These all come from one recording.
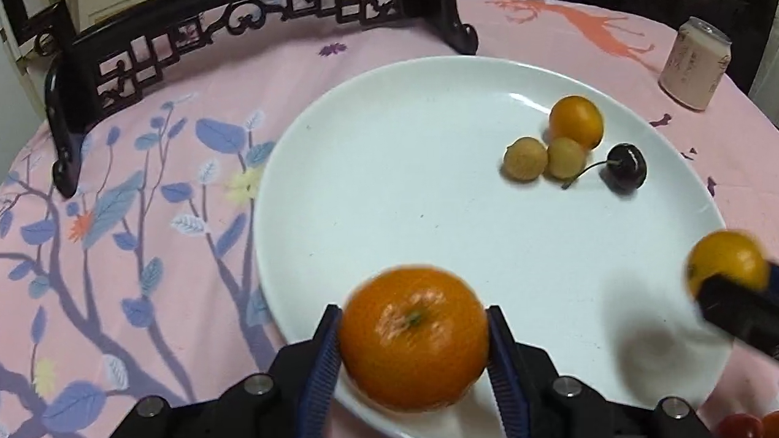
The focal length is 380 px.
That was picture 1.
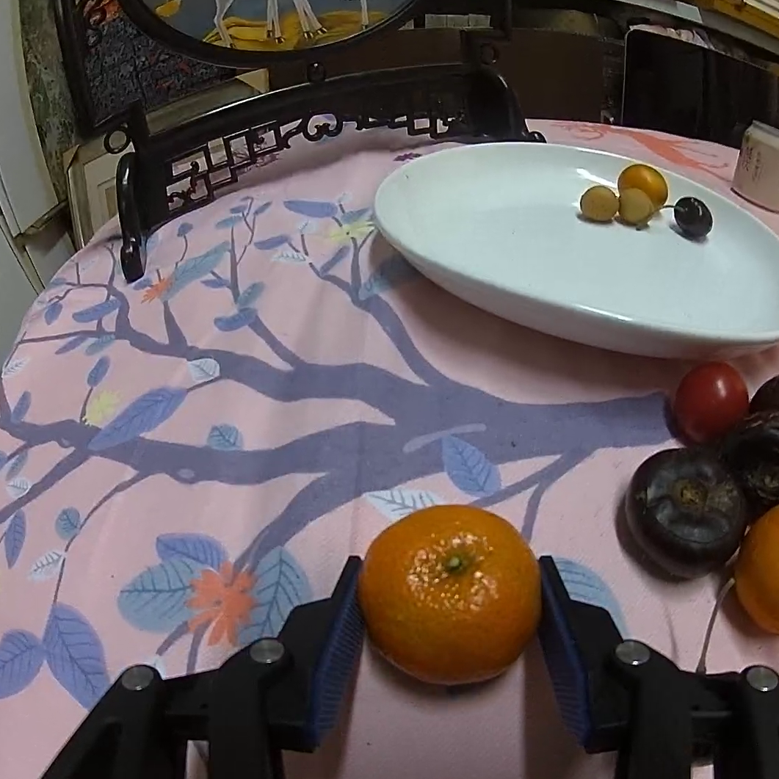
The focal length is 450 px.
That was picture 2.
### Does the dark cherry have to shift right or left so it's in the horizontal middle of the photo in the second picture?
Left.

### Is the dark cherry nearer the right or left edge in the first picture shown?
Right.

